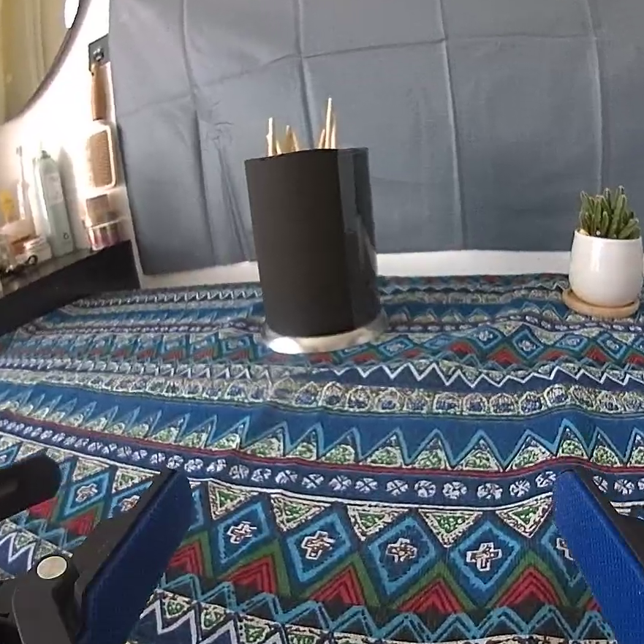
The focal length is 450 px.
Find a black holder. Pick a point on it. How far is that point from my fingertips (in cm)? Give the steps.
Where the fingertips would meet: pixel (370, 469), depth ≈ 12.9 cm
Black holder: pixel (313, 224), depth ≈ 34.4 cm
Ahead = object depth - fingertip depth = 34.4 - 12.9 = 21.5 cm
Right of the fingertips ≈ -4.3 cm
Down from the fingertips ≈ -13.2 cm
Straight-line distance = √(ahead² + right² + down²) = √(21.5² + (-4.3)² + (-13.2)²) = 25.6 cm
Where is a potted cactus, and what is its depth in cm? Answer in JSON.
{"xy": [609, 247], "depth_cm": 36.6}
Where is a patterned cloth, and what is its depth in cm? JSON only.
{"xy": [373, 620], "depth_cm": 14.5}
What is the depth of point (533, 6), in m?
0.45
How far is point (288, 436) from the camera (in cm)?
26.5
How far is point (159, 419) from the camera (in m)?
0.29
